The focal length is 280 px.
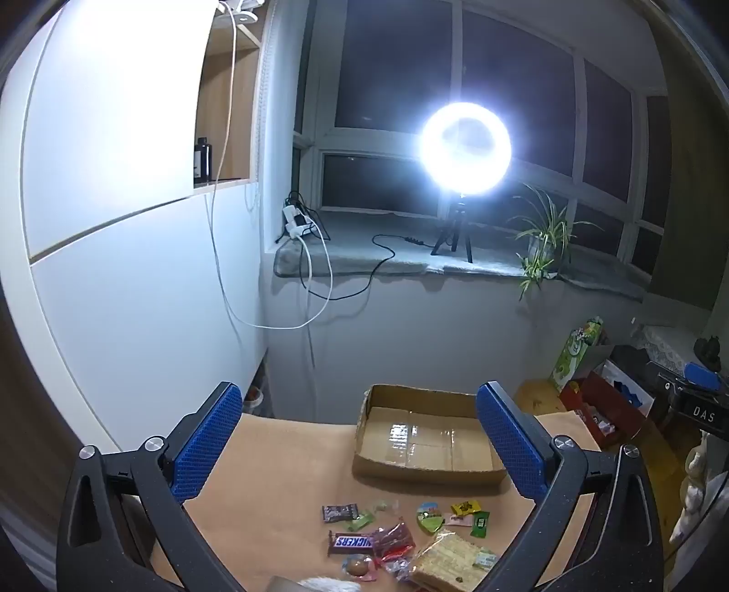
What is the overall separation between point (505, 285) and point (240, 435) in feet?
2.58

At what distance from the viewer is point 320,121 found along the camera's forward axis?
1178mm

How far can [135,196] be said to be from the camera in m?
0.23

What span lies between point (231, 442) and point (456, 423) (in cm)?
41.2

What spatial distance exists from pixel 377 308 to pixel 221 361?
0.45 metres

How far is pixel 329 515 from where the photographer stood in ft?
1.01

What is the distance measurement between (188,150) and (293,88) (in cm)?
64.3

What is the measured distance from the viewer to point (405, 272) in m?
0.75

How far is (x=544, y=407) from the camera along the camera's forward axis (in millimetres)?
806

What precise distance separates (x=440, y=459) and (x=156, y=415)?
446 mm

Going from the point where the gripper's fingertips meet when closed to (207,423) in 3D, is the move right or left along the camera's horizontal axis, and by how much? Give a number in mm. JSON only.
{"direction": "left", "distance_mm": 52}

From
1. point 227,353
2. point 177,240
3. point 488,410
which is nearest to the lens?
point 488,410

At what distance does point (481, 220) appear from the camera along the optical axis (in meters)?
1.41

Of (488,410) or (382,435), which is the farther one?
(382,435)

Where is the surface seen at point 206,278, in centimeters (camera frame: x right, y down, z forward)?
(-27.4, -4.3, 44.8)

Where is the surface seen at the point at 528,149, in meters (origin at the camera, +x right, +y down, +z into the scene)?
(0.964, -0.869, 1.204)

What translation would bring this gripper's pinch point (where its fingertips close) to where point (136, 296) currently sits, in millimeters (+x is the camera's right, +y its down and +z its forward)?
(-270, -42, 130)

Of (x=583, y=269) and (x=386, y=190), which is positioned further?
(x=386, y=190)

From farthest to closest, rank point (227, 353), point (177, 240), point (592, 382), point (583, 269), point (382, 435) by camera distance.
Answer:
point (583, 269), point (592, 382), point (227, 353), point (382, 435), point (177, 240)

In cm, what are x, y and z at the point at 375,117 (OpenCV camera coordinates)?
(8.0, -92.8, 118.7)

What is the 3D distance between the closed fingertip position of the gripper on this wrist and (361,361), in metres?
0.78

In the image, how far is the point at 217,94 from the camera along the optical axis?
0.51m

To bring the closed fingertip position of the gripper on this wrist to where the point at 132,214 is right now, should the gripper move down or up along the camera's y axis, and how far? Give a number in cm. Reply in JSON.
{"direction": "up", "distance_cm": 13.6}

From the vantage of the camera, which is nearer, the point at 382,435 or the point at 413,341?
the point at 382,435

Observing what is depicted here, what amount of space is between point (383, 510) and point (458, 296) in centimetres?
61.3

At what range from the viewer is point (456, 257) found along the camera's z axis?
806 millimetres

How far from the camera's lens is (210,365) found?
1.561 ft
